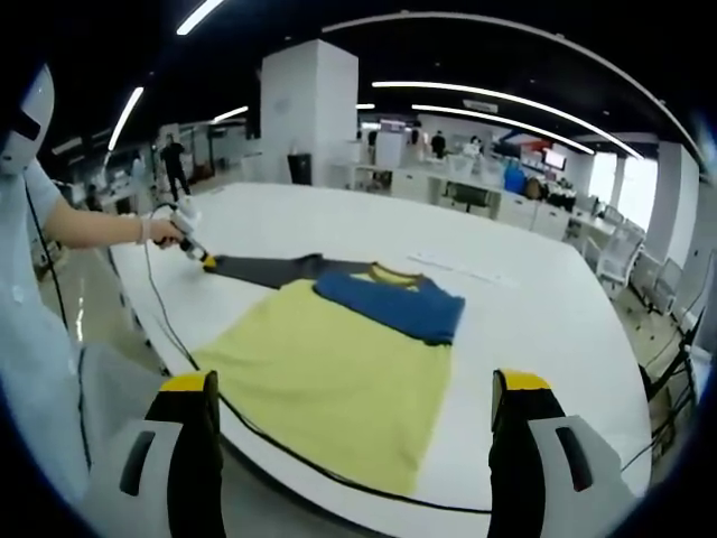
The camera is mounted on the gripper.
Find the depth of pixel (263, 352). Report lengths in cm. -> roughly 34.0 cm
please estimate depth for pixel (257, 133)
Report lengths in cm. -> roughly 291.4 cm
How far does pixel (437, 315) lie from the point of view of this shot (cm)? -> roughly 41.3 cm
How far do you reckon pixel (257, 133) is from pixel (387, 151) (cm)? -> roughly 202.9 cm
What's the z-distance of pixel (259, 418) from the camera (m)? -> roughly 0.243 m
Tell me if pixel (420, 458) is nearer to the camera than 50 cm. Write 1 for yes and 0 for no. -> 1
